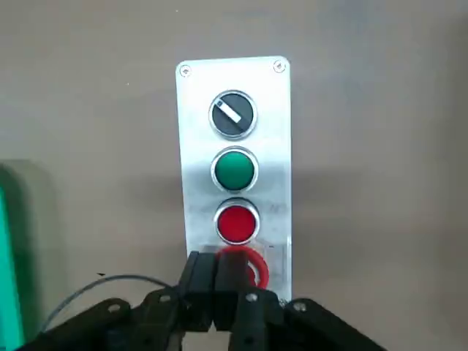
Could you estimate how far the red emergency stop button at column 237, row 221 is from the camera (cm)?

17.5 centimeters

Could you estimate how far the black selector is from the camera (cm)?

16.3 centimeters

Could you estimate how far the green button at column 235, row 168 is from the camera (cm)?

17.3 centimeters

